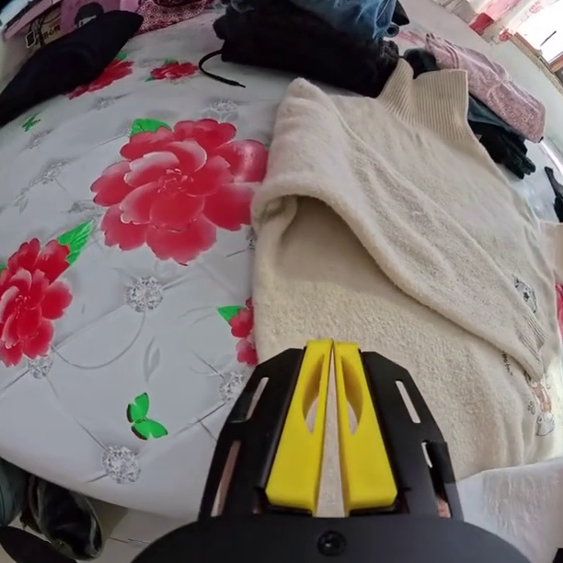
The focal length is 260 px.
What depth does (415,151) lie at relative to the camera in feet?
1.31

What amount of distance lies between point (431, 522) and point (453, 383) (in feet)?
0.84

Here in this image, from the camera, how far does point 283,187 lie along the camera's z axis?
231 mm

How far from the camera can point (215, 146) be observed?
12.26 inches

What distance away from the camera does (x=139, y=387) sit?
195 millimetres

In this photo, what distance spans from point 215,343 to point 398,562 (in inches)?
8.35

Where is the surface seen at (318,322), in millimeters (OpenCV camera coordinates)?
(34, 37, 232)

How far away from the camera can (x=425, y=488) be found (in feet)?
0.14

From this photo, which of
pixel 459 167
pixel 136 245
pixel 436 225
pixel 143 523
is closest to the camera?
pixel 143 523

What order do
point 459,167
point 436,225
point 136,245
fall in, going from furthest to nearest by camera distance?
point 459,167 > point 436,225 > point 136,245

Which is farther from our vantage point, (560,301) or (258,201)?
(560,301)

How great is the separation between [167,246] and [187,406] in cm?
15.2

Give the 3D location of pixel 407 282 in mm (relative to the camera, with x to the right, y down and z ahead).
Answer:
(132, -3, 251)

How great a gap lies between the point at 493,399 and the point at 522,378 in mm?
101

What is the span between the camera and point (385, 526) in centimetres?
3.5

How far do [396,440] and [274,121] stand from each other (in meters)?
0.41

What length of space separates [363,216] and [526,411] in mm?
359

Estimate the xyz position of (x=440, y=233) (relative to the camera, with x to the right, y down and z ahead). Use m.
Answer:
(0.210, -0.076, 0.310)

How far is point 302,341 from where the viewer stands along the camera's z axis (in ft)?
0.73

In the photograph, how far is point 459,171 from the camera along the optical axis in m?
0.41

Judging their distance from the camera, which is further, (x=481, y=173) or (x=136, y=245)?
(x=481, y=173)

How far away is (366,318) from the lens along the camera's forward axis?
9.53 inches

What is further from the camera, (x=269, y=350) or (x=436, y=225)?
(x=436, y=225)
